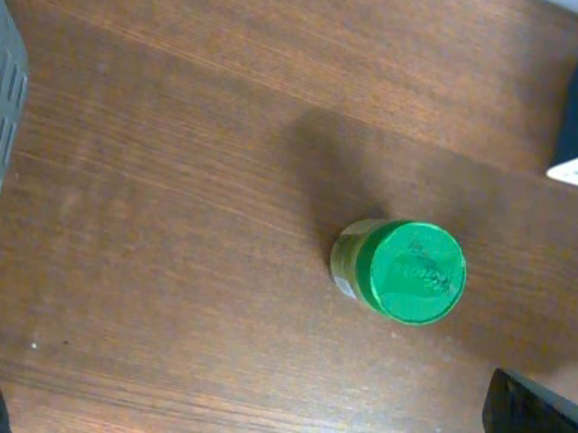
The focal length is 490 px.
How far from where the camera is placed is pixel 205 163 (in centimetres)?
36.9

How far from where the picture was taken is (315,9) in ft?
1.279

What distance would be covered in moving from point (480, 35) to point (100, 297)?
1.229ft

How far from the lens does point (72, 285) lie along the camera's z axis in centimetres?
34.6

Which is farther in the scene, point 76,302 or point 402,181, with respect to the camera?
point 402,181

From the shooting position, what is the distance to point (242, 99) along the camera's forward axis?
0.376 metres

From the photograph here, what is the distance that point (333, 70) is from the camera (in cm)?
39.3

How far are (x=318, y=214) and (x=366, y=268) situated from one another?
86mm

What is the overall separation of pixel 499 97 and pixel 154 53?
287mm

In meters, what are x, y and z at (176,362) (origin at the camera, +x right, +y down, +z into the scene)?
(-0.086, 0.112, 0.363)

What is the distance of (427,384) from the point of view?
0.411 metres

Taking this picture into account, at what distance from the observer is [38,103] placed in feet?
1.121

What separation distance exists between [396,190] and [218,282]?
0.162 meters

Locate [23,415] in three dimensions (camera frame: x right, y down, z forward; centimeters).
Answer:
(-19.6, 14.7, 33.7)

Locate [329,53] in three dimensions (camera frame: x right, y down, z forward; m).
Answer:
(0.031, -0.130, 0.392)

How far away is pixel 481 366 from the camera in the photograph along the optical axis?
1.385 ft

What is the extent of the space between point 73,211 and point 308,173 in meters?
0.181

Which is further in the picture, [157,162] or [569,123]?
[569,123]

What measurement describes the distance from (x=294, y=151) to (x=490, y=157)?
0.169 metres

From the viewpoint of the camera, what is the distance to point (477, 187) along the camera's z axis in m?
0.421

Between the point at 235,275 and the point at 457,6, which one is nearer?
the point at 235,275
